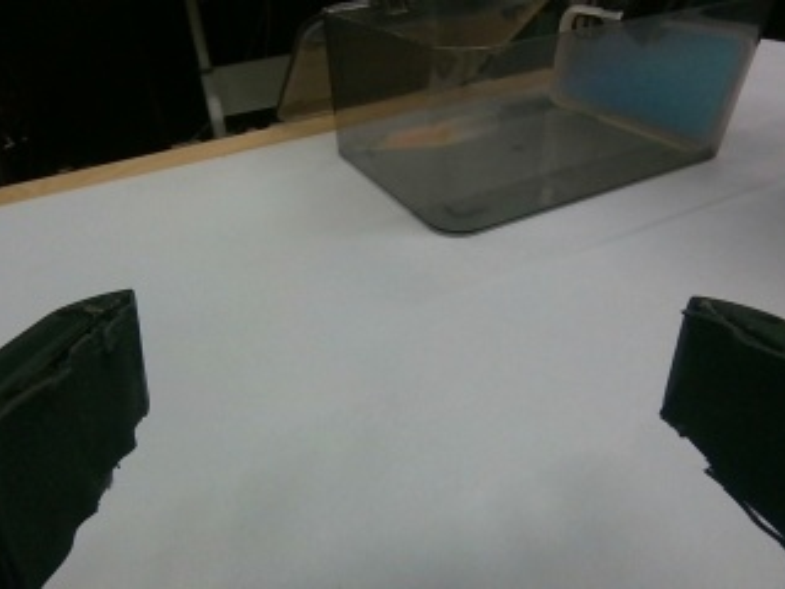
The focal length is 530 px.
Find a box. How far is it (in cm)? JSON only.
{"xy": [516, 104], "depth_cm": 26.4}
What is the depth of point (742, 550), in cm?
15.2
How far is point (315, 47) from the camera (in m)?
0.40
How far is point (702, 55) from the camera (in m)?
0.30
